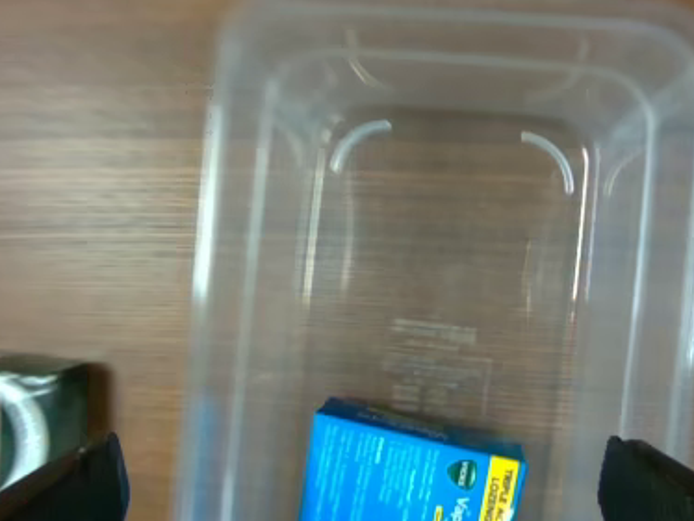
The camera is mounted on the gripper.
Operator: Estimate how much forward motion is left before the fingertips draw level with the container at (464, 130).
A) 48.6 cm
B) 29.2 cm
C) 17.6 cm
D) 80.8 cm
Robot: C
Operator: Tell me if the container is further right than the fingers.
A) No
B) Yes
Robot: B
